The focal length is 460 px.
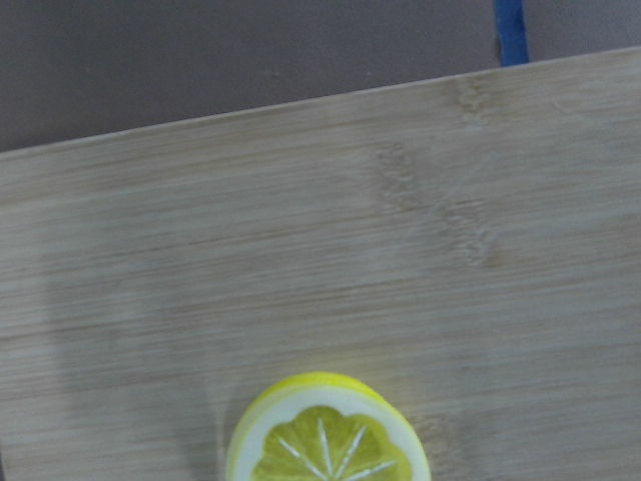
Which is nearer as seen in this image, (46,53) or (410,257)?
(410,257)

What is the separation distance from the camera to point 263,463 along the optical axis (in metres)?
0.151

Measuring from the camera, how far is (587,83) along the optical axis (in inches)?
6.43

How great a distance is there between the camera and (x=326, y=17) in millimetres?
186

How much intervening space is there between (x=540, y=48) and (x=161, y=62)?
151mm

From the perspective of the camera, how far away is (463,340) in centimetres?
16.6

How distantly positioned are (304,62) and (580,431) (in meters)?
0.172

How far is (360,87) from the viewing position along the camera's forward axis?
18.6 cm

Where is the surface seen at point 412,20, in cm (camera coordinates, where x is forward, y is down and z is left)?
(18.4, -8.7, -3.6)

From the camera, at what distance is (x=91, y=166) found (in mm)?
173

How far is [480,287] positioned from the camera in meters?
0.166

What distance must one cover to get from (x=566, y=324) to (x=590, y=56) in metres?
0.095

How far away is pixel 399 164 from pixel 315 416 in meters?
0.091

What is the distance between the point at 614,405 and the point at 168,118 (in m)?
0.200

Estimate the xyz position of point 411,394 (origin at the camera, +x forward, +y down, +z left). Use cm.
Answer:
(16.7, 5.6, -3.2)

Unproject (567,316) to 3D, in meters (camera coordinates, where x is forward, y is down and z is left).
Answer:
(0.164, 0.027, -0.087)

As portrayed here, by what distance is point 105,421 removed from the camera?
173mm

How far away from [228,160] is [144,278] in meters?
0.054

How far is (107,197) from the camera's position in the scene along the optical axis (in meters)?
0.173
